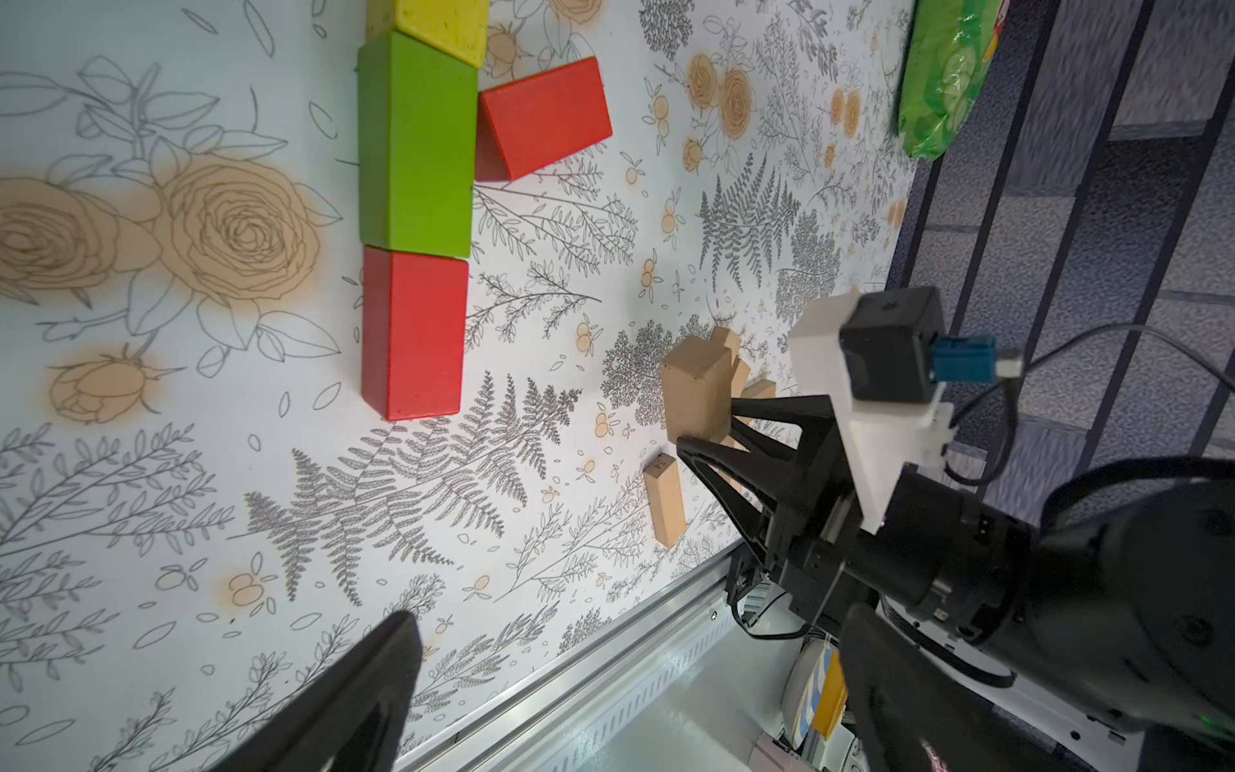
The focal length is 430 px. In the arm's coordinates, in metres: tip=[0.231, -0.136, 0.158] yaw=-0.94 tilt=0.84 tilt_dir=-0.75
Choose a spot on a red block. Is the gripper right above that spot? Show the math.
Red block: pixel (542, 116)
Going straight down, the gripper lands at: (380, 434)
Gap right in the image ≈ 0.067 m
Gap up in the image ≈ 0.117 m
Image right, in the arm's axes = (cos(yaw), sin(yaw)) = (cos(-0.94), sin(-0.94)) = (0.590, -0.808)
Image up, in the arm's axes = (-sin(yaw), cos(yaw)) = (0.808, 0.590)
Move = gap right × image right + gap up × image up = 0.067 × (0.590, -0.808) + 0.117 × (0.808, 0.590) = (0.134, 0.015) m
Target = tip + move = (0.231, -0.136) + (0.134, 0.015) = (0.365, -0.121) m
Distance to move = √(0.134² + 0.015²) = 0.135 m
Lined up (within 0.02 m)? 0.135 ≥ 0.02, so no
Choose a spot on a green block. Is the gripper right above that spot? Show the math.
Green block: pixel (418, 87)
Going straight down, the gripper lands at: (380, 434)
Gap right in the image ≈ 0.019 m
Gap up in the image ≈ 0.118 m
Image right, in the arm's axes = (cos(yaw), sin(yaw)) = (cos(-0.94), sin(-0.94)) = (0.590, -0.808)
Image up, in the arm's axes = (-sin(yaw), cos(yaw)) = (0.808, 0.590)
Move = gap right × image right + gap up × image up = 0.019 × (0.590, -0.808) + 0.118 × (0.808, 0.590) = (0.107, 0.054) m
Target = tip + move = (0.231, -0.136) + (0.107, 0.054) = (0.338, -0.082) m
Distance to move = √(0.107² + 0.054²) = 0.120 m
Lined up (within 0.02 m)? 0.120 ≥ 0.02, so no
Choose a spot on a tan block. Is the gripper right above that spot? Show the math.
Tan block: pixel (662, 478)
Going straight down, the gripper lands at: (380, 434)
Gap right in the image ≈ 0.178 m
Gap up in the image ≈ -0.090 m
Image right, in the arm's axes = (cos(yaw), sin(yaw)) = (cos(-0.94), sin(-0.94)) = (0.590, -0.808)
Image up, in the arm's axes = (-sin(yaw), cos(yaw)) = (0.808, 0.590)
Move = gap right × image right + gap up × image up = 0.178 × (0.590, -0.808) + (-0.090) × (0.808, 0.590) = (0.032, -0.197) m
Target = tip + move = (0.231, -0.136) + (0.032, -0.197) = (0.263, -0.333) m
Distance to move = √(0.032² + (-0.197)²) = 0.200 m
Lined up (within 0.02 m)? 0.200 ≥ 0.02, so no
